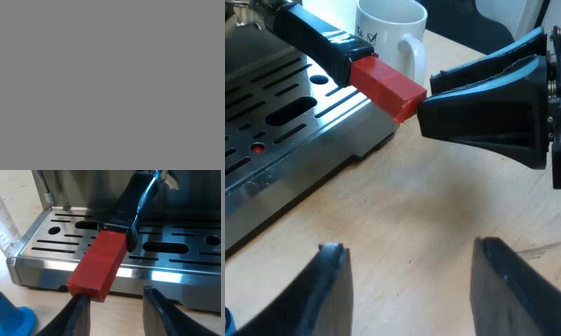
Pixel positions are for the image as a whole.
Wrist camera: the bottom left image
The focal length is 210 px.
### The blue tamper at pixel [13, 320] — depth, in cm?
25.2 cm

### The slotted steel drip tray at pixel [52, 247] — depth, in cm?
29.4 cm

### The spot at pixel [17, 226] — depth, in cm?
44.0 cm

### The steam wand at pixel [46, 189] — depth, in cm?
32.1 cm

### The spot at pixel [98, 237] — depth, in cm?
14.5 cm

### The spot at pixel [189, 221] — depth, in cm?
29.4 cm

